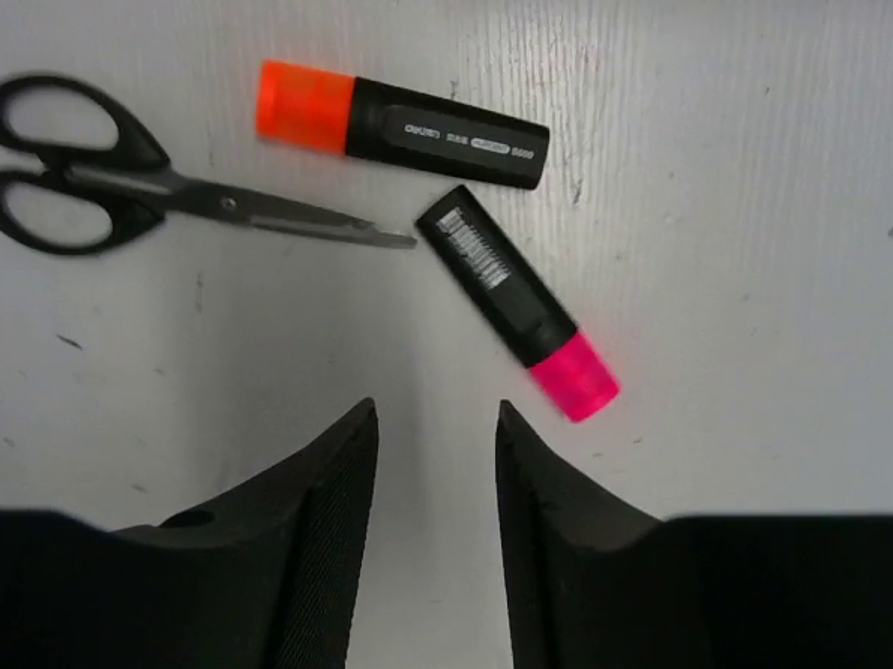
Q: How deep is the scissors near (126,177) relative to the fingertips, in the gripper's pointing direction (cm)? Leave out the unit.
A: 10
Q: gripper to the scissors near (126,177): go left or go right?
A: left
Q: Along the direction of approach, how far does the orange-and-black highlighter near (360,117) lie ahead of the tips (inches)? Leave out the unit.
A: 4
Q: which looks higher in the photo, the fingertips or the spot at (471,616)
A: the fingertips
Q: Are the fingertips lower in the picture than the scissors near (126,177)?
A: yes
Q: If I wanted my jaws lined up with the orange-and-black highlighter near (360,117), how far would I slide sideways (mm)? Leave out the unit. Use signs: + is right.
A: -29
